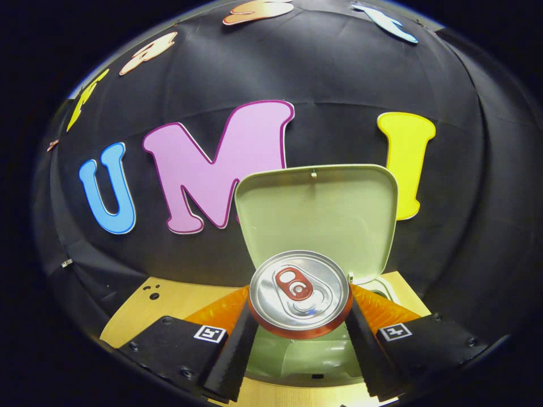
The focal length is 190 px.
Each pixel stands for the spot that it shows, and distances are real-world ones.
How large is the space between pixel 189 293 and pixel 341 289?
0.72m

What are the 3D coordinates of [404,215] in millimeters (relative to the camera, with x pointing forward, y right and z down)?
(372, 336, 33)

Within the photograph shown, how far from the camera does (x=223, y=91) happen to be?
290mm

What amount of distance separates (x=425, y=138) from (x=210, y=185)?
500 mm

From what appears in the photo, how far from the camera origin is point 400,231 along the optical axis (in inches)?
15.67

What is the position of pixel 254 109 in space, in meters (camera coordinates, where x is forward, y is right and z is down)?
(0.302, -0.038, -0.200)

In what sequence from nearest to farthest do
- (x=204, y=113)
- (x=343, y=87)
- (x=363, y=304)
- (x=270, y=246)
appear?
(x=363, y=304)
(x=270, y=246)
(x=343, y=87)
(x=204, y=113)

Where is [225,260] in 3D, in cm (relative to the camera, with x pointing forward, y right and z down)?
(49.3, -13.6, 18.5)

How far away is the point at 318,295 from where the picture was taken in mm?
90

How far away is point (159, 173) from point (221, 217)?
198mm

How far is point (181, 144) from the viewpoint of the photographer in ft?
1.10

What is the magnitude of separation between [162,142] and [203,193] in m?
0.17

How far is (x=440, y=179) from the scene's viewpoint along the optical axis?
313mm

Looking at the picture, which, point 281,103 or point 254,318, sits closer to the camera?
point 254,318

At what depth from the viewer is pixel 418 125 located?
26.6 centimetres

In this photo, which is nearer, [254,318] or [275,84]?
[254,318]

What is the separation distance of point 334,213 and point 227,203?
0.857 ft

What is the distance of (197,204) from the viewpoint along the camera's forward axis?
39.8 centimetres

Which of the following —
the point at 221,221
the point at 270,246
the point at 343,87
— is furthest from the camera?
the point at 221,221

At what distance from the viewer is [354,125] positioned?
0.30 meters

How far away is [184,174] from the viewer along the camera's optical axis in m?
0.37

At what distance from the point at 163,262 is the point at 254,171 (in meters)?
0.51
